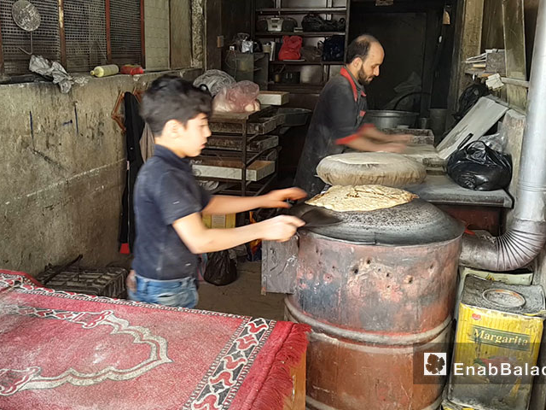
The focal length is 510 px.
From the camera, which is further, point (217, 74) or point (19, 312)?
point (217, 74)

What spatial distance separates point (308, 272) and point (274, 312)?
1968mm

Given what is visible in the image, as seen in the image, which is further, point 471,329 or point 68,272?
point 68,272

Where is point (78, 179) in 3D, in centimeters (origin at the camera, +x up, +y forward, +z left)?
(20, 418, 158)

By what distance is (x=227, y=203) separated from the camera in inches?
92.7

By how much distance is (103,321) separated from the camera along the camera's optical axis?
6.63 ft

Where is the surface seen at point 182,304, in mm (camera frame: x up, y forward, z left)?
(-422, 2185, 385)

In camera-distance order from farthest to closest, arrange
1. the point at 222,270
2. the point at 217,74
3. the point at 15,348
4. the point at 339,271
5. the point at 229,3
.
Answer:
1. the point at 229,3
2. the point at 217,74
3. the point at 222,270
4. the point at 339,271
5. the point at 15,348

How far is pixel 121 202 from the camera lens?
4927mm

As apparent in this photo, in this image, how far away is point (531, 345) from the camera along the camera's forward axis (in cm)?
259

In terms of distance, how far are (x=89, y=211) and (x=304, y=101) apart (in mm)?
4354

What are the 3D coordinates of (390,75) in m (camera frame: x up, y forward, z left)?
(2.51, 9.90, -2.28)

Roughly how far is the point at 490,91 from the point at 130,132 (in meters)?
3.48

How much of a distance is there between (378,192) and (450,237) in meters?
0.45

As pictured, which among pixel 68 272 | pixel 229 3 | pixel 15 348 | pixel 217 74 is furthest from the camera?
pixel 229 3

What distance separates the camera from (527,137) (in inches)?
106

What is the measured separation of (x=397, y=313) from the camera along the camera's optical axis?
2394mm

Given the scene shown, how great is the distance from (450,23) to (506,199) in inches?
225

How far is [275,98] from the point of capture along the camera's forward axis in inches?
248

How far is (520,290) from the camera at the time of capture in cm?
284

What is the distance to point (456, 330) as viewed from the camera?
271 cm

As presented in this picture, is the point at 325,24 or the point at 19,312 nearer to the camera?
the point at 19,312

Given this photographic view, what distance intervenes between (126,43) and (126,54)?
10cm
